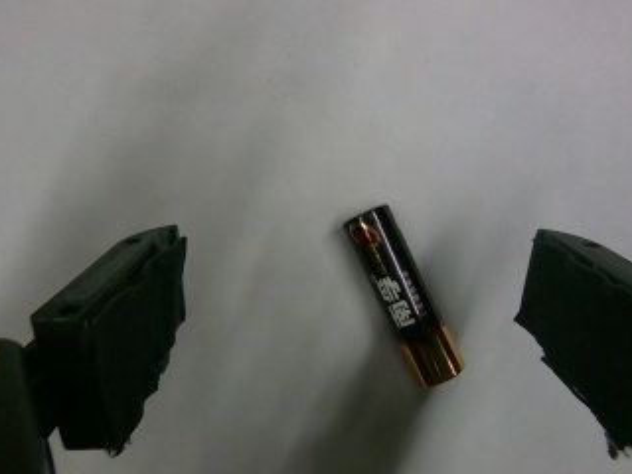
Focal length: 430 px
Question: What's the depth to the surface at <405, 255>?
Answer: 114 millimeters.

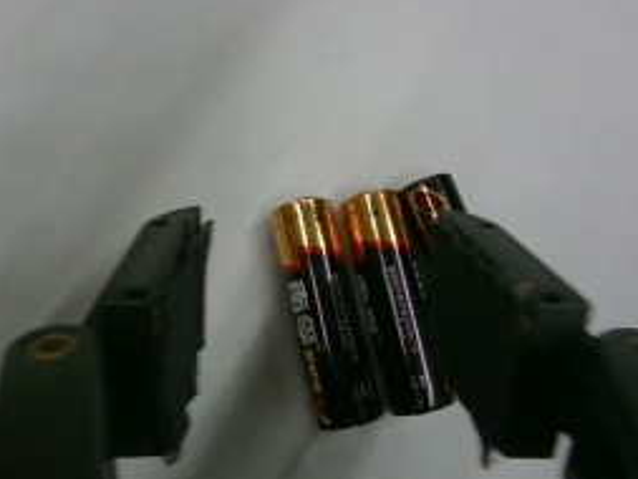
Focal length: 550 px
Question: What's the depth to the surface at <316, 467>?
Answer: 121 millimeters.

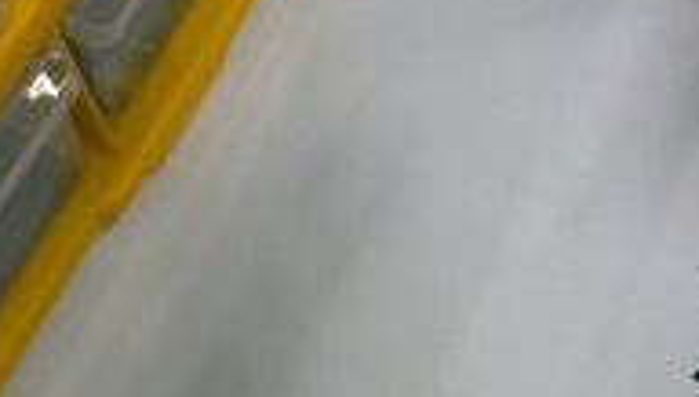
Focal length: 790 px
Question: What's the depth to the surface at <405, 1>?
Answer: 330 millimeters.

